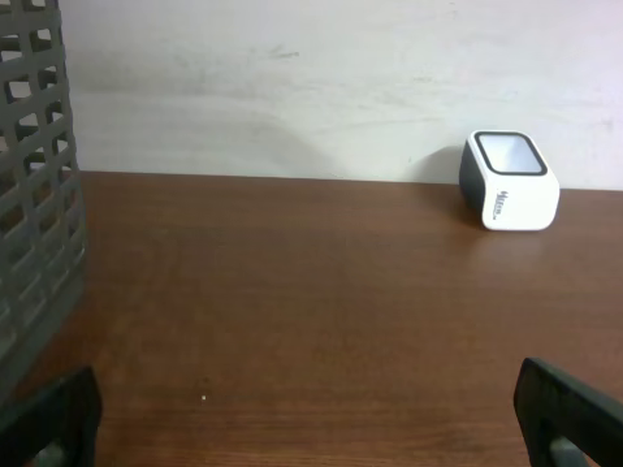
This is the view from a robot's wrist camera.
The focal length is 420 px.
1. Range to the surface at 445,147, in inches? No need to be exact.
The depth is 24 in.
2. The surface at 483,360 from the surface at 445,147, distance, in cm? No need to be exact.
Somewhere around 36 cm.
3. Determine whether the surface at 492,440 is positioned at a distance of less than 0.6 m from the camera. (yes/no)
yes
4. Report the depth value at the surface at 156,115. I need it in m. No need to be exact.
That's 0.59 m.
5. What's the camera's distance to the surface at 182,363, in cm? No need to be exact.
That's 31 cm.
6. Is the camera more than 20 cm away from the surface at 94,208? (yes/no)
yes
